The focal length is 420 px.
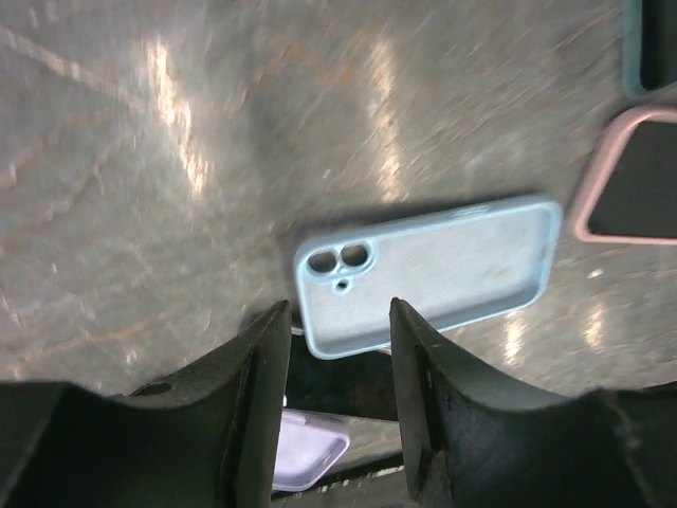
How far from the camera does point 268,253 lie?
0.728 ft

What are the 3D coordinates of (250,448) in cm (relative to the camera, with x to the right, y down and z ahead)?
(-1.9, 4.0, 8.5)

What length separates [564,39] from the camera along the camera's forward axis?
19.1 cm

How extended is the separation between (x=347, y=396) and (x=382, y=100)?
19.4cm

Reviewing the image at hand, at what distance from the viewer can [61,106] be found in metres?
0.17

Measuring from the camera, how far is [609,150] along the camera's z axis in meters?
0.22

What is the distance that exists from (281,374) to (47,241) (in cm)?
14.9

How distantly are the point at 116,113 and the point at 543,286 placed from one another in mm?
254

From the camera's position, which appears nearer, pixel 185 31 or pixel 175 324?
pixel 185 31

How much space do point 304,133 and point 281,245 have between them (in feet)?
0.20

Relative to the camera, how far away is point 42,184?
182 mm

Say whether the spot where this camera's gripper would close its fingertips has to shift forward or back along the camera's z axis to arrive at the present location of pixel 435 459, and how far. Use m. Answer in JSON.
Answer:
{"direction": "back", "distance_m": 0.075}

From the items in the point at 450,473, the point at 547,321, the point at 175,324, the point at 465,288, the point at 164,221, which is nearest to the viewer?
the point at 450,473

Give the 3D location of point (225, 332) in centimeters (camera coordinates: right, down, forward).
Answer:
(-7.0, 4.5, 24.5)

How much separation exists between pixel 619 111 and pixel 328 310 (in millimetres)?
190

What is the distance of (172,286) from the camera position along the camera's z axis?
22.2 centimetres

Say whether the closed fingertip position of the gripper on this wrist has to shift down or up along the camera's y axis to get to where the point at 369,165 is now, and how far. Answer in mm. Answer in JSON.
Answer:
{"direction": "up", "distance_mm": 63}

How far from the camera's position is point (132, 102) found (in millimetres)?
171

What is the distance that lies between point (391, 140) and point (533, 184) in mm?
89

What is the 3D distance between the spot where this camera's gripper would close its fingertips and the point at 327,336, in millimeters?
104

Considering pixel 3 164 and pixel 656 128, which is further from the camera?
pixel 656 128

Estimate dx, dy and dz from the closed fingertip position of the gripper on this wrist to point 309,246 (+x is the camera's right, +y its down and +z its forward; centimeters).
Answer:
(-1.7, -2.4, 6.8)

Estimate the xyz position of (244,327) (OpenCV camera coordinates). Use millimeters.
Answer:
(-59, 42, 246)

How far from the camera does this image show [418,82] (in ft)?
0.62

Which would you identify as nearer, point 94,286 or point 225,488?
point 225,488

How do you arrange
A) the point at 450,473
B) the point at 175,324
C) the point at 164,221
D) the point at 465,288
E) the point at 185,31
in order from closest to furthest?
the point at 450,473 → the point at 185,31 → the point at 164,221 → the point at 175,324 → the point at 465,288

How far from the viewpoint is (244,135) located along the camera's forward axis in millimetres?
187
